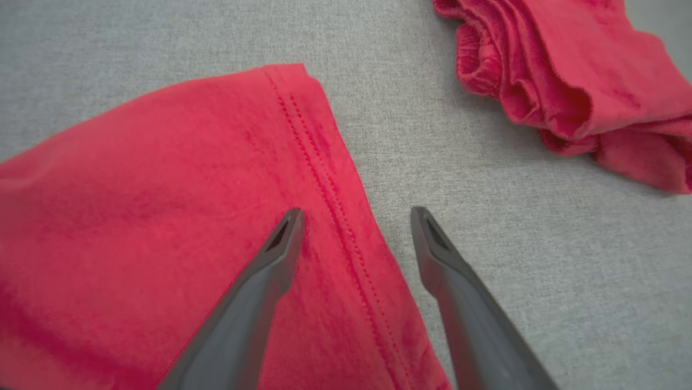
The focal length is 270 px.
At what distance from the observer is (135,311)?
0.316 feet

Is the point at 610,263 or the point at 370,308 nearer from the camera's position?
the point at 370,308

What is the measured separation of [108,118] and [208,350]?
4.00 inches

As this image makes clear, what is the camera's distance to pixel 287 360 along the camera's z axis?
0.322ft

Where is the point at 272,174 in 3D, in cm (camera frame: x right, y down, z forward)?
(-2.9, -0.8, 10.8)

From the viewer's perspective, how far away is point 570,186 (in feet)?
0.46

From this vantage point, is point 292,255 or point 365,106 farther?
point 365,106

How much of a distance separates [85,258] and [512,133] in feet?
0.68

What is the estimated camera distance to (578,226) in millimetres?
132

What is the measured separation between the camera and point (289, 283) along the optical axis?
0.09 m

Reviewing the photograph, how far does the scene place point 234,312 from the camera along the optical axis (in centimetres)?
6.5

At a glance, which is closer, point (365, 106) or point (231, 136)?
point (231, 136)

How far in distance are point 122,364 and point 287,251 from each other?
3.06 inches

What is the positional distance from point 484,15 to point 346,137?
8.8 cm

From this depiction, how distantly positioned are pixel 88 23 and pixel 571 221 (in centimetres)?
28.5

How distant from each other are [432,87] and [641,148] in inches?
4.24

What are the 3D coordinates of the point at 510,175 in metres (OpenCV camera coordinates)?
(0.085, -0.010, 0.136)

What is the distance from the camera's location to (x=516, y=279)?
0.12 meters

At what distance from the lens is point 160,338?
3.74 inches

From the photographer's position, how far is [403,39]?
0.534ft

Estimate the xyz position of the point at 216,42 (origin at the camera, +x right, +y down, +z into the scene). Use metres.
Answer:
(-0.071, -0.084, 0.145)
